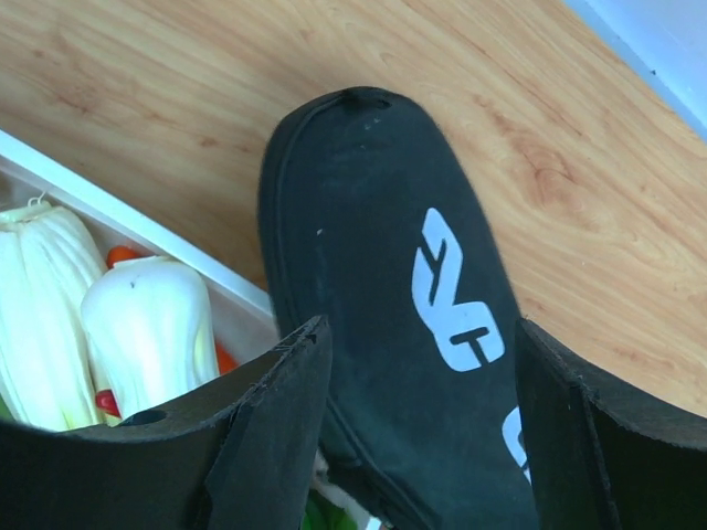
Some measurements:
[request] If the end effector travels 0.11 m straight along where it's pointed, does it stop short of the tray near column 93, row 200? (Y/N)
[reply] N
[request] Quick one: lateral offset from the jaws to the tray near column 93, row 200? No need to be exact.
[reply] left 0.14 m
